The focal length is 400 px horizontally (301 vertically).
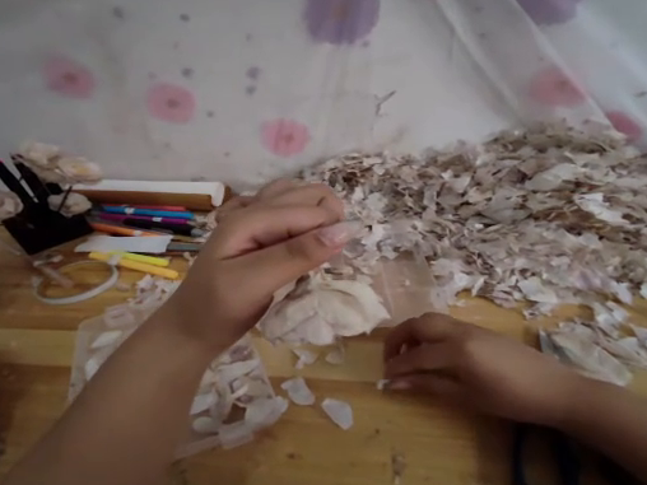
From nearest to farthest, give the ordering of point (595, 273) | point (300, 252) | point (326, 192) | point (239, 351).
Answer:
1. point (300, 252)
2. point (326, 192)
3. point (239, 351)
4. point (595, 273)

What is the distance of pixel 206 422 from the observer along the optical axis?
32.1 centimetres

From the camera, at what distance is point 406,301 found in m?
0.421

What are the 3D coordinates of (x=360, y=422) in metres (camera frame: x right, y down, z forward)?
(0.026, 0.174, 0.317)

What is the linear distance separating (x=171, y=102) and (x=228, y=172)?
16.3 centimetres

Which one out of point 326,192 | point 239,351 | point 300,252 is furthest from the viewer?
point 239,351

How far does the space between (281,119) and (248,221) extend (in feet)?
1.459

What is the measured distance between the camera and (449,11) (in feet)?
1.392

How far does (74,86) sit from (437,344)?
0.641m

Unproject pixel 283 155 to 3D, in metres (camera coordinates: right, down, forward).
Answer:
(-0.062, -0.179, 0.597)

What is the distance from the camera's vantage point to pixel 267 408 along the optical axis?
0.326 metres

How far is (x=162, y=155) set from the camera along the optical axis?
623mm

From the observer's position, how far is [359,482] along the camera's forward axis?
284 millimetres

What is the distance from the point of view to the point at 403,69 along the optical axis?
0.483 m

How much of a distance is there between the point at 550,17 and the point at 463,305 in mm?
433

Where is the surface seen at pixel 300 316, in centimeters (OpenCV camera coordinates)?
(-0.8, 3.4, 14.4)

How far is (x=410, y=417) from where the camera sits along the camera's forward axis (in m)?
0.316

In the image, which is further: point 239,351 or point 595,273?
point 595,273

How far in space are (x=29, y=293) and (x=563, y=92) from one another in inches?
28.32

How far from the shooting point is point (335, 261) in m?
0.480

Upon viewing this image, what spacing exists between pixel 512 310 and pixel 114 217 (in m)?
0.560

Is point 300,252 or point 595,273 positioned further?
point 595,273
